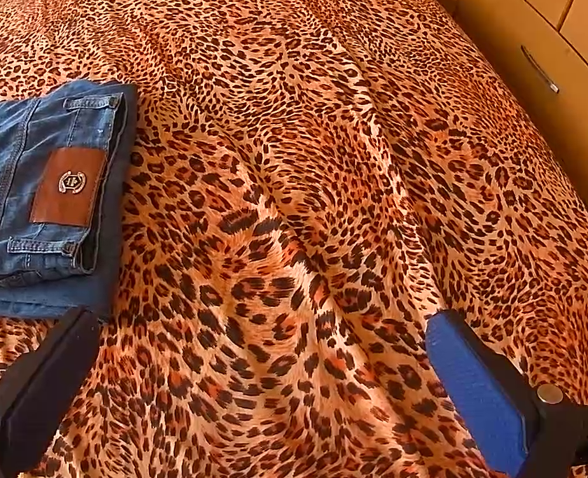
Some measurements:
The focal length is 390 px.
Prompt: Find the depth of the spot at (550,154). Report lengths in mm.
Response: 429 millimeters

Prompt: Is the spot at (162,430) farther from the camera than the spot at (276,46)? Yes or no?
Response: no

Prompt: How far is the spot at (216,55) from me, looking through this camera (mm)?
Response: 447 millimeters

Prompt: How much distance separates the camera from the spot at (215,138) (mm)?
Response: 362 millimeters

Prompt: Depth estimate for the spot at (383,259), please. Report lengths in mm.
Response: 316 millimeters

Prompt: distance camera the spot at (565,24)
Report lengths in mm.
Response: 547 millimeters

